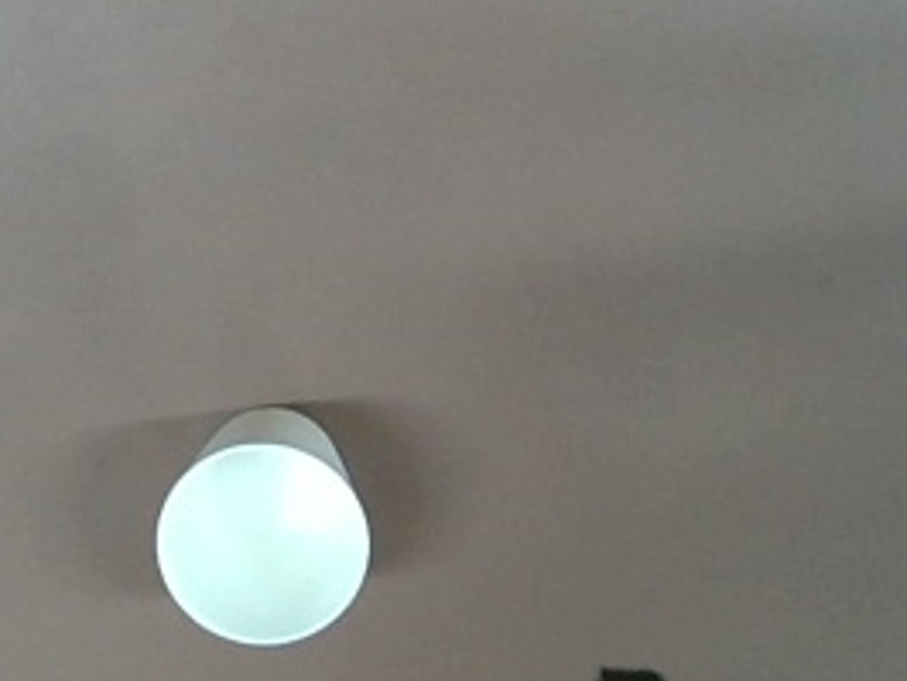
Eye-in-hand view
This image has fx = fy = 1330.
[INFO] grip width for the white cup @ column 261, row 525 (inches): 3
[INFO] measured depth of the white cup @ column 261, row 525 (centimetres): 48
